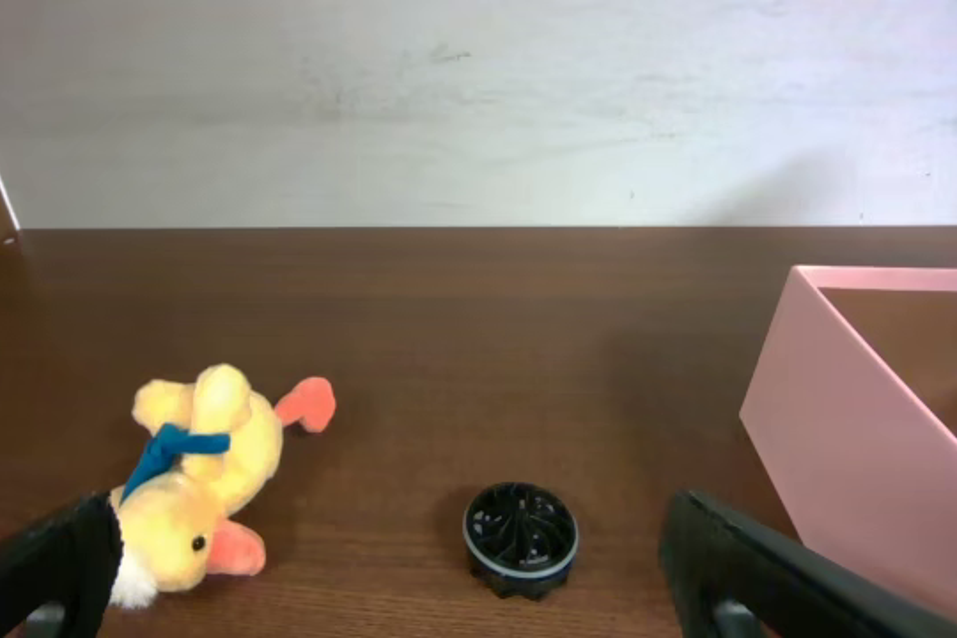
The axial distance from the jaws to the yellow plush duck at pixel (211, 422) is 15.6 cm.
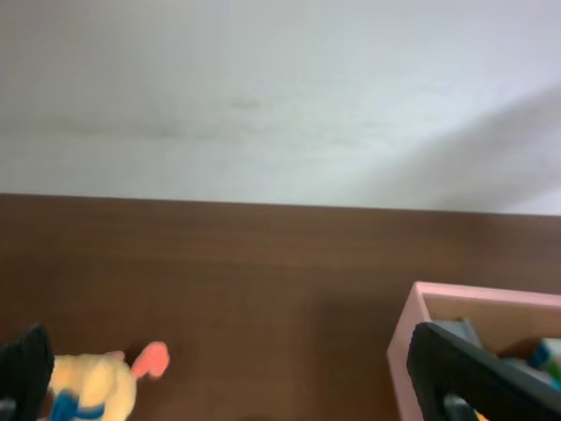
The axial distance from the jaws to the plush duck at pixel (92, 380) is 13.1 cm.
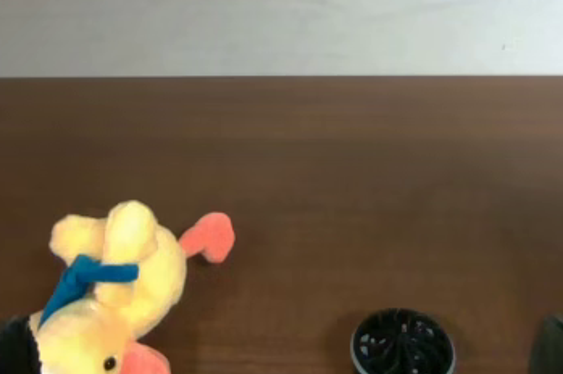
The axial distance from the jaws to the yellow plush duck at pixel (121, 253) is 15.6 cm.
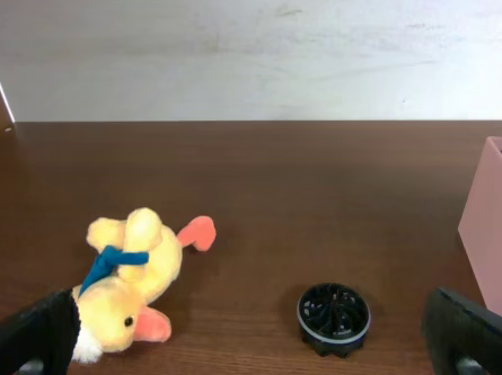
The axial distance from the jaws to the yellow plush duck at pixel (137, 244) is 15.6 cm.
